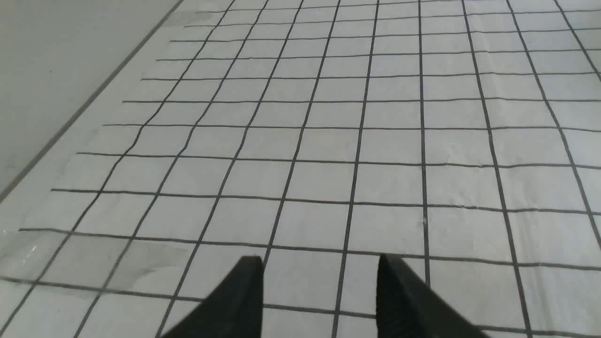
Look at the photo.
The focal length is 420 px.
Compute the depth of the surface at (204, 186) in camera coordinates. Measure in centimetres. 29.9 centimetres
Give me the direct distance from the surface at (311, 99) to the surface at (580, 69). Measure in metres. 0.222 metres
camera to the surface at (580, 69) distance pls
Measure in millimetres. 349 millimetres
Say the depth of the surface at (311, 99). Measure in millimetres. 364 millimetres
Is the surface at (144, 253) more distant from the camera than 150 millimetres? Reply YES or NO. YES
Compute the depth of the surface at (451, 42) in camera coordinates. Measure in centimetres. 40.7 centimetres
